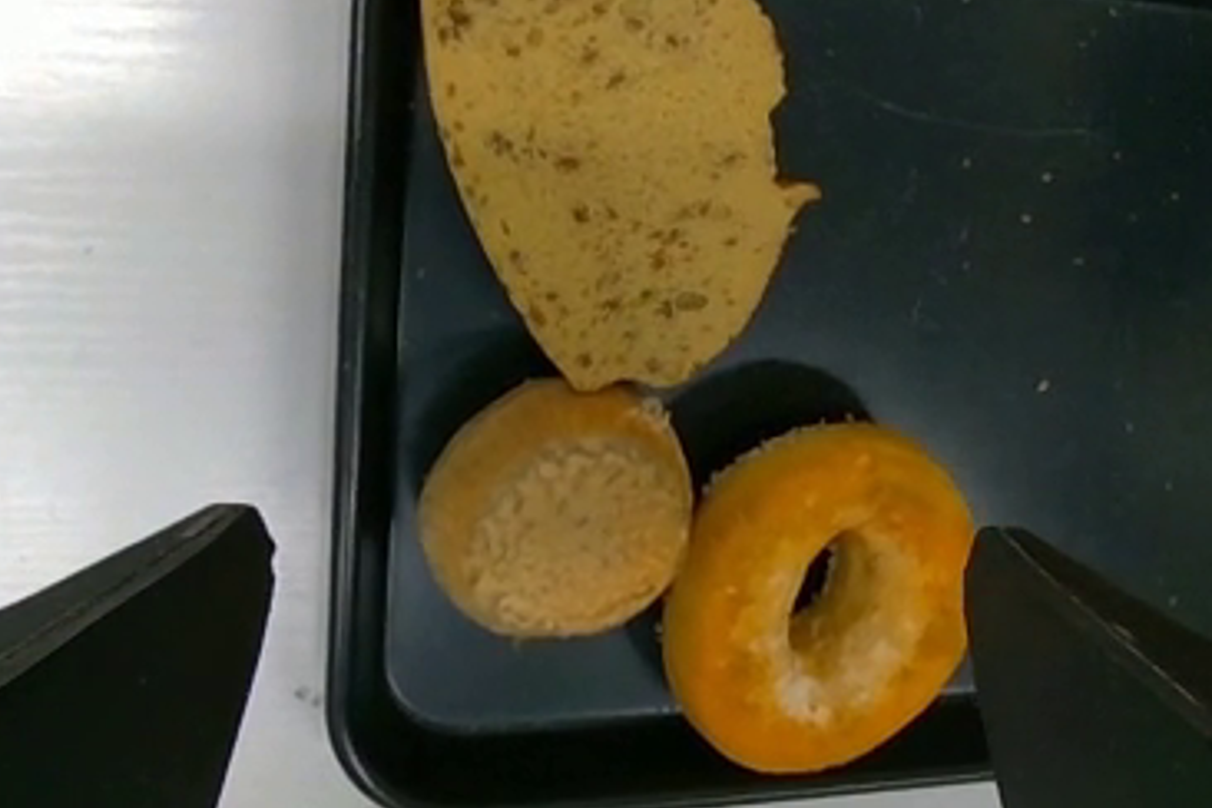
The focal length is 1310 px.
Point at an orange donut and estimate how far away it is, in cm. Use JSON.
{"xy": [789, 690], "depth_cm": 34.2}
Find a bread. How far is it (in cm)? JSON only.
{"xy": [607, 84], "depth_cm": 29.2}
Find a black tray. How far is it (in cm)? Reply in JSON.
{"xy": [1160, 236], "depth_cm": 37.7}
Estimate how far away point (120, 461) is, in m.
0.31
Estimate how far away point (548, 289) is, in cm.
30.2
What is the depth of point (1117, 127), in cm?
36.1
